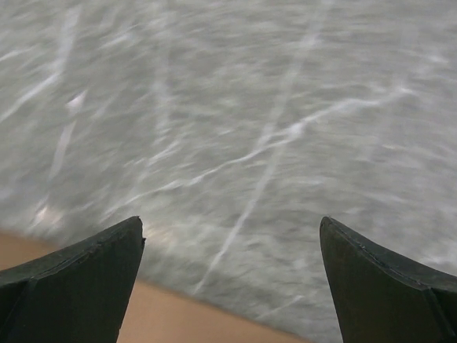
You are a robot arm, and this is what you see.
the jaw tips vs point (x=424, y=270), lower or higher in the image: higher
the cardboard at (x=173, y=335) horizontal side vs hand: left
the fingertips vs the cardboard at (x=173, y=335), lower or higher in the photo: higher
